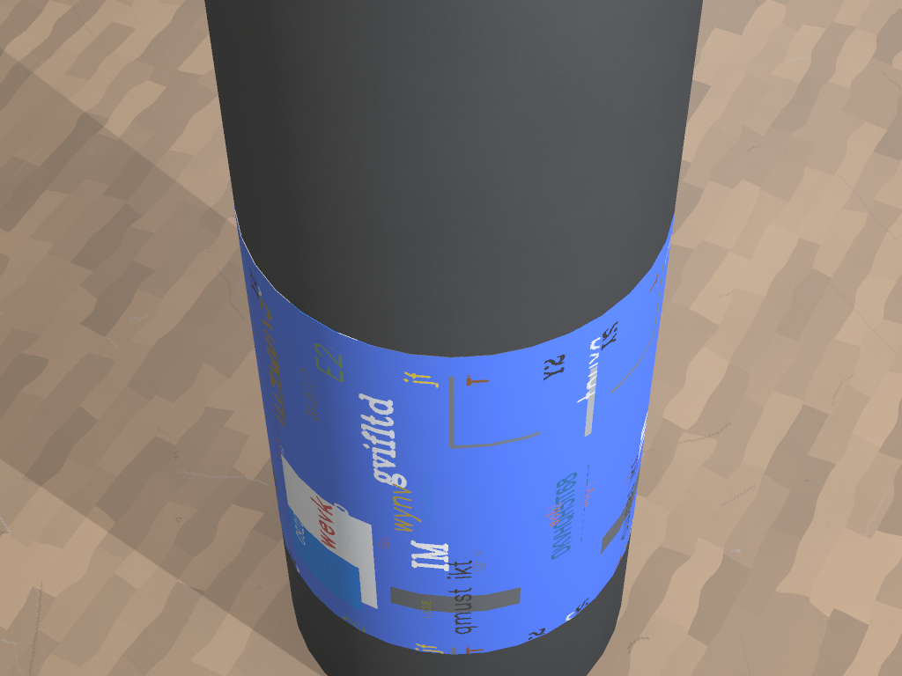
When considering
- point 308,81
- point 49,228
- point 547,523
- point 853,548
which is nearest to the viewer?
point 308,81

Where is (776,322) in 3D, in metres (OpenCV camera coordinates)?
(0.096, -0.005, 0.543)

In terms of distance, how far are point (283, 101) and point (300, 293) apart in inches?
1.99

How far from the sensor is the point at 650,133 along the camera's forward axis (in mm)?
317

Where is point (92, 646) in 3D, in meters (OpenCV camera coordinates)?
(-0.093, 0.080, 0.479)

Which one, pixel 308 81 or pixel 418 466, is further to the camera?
pixel 418 466

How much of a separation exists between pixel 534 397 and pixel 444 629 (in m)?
0.089

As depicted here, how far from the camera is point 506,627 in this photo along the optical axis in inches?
16.74

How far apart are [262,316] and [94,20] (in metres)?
0.289

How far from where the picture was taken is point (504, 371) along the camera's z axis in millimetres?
347

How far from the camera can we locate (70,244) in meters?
0.564

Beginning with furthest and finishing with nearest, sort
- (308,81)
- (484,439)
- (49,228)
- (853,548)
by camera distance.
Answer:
(49,228) > (853,548) > (484,439) > (308,81)

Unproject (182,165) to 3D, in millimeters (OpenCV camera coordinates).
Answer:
(-85, -54, 583)

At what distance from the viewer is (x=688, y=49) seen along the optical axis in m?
0.316

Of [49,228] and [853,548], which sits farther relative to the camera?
[49,228]

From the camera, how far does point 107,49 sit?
616mm

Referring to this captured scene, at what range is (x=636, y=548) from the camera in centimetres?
49.6

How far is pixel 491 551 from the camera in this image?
1.303 ft

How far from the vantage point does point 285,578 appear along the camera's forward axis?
49.1cm

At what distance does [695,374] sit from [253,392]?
0.418ft

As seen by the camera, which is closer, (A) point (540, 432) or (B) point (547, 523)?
(A) point (540, 432)

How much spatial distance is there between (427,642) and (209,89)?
0.800ft

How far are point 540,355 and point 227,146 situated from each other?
70mm
